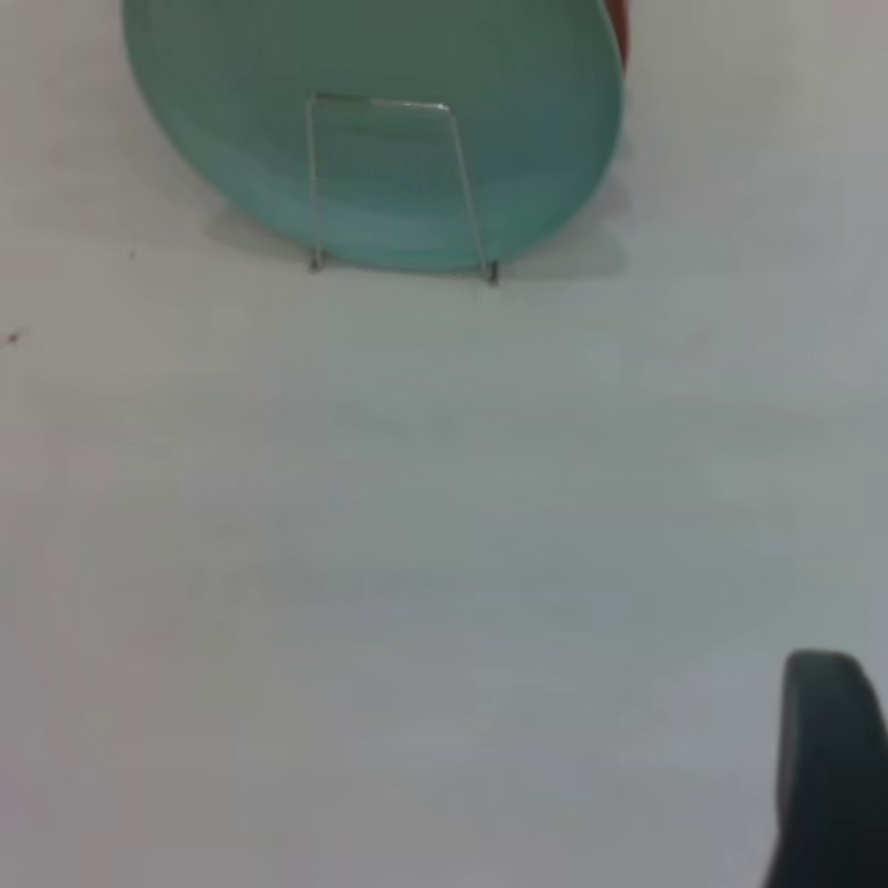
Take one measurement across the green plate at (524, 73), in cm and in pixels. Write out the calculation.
Real size ~ 20.3 cm
Edge pixels: (167, 135), (616, 135)
Size in pixels = 616 - 167 = 449 px
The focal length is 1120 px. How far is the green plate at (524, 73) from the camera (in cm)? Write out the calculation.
Distance from the camera = focal length * real size / size in pixels = 1120 * 20.3 / 449 = 50.6 cm
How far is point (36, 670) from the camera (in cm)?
43.5
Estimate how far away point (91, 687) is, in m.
0.432
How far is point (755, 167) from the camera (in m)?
0.594
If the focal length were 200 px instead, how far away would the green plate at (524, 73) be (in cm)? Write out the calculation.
Distance from the camera = focal length * real size / size in pixels = 200 * 20.3 / 449 = 9.0 cm
